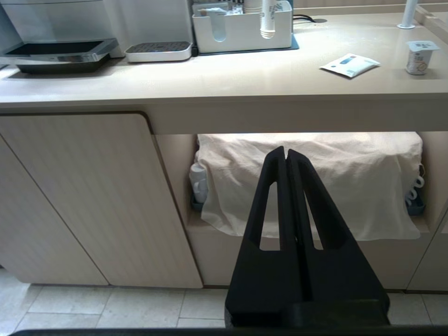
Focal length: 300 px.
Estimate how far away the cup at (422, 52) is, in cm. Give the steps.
True span ≈ 7.6 cm
Edge pixels: (421, 74), (423, 40)
Apparent span = √((423 − 421)² + (74 − 40)²) = 34 px
Distance = focal length × true span / apparent span = 300 × 7.6 / 34 = 67.1 cm
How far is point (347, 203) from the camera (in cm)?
97.6
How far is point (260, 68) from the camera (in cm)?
79.2
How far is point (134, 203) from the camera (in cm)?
92.2
